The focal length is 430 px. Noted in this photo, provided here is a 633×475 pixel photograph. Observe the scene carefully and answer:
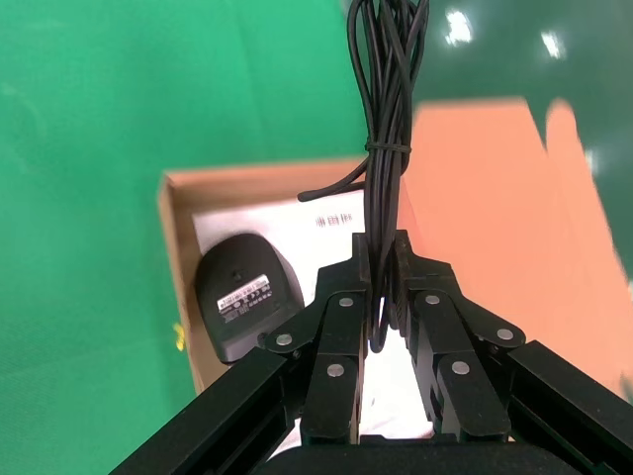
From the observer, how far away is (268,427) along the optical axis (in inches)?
3.60

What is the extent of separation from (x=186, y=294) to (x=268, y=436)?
22.5 cm

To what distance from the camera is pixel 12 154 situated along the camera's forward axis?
0.29 meters

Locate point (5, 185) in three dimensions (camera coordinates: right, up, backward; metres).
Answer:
(-0.190, 0.032, -0.280)

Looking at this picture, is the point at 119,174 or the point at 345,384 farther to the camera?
the point at 119,174

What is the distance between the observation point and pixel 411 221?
320mm

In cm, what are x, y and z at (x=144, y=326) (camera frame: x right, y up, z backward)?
(-11.3, -5.9, -29.6)

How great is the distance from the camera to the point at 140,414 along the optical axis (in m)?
0.28

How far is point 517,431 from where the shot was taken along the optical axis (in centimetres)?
9.2

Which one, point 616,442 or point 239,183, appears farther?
point 239,183

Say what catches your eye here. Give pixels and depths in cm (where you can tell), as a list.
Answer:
- mouse [243,308]: 28.4 cm
- cord [386,99]

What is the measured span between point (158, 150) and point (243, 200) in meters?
0.07

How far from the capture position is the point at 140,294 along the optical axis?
300 mm

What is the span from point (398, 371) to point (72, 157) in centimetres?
28.6

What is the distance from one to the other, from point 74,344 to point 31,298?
0.122 ft

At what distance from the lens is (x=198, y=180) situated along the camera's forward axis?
0.30 metres

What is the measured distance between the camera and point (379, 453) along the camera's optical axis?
0.06 meters

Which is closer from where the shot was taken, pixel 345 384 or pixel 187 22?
pixel 345 384
